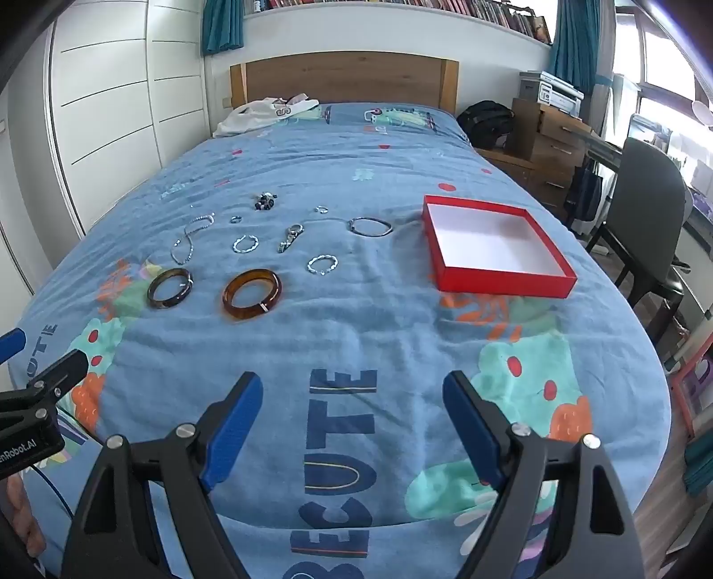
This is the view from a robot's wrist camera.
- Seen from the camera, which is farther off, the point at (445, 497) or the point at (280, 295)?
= point at (280, 295)
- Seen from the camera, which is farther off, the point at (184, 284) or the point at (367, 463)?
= point at (184, 284)
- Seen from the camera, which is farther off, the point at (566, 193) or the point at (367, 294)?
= point at (566, 193)
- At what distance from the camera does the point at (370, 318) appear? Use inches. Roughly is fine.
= 11
